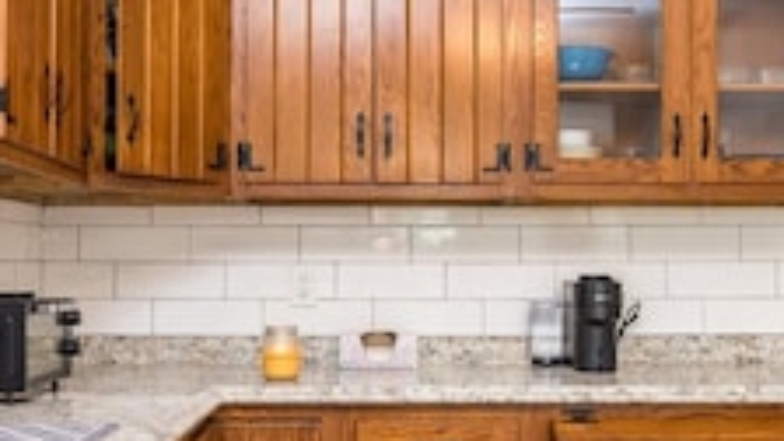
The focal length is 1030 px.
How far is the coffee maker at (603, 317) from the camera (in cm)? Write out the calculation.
Opposite edges: (603, 273), (603, 374)
Real size ≈ 28.0 cm
Apparent size = 374 − 273 = 101 px
Distance = focal length × real size ÷ apparent size = 1030 × 28.0 ÷ 101 = 285.5 cm
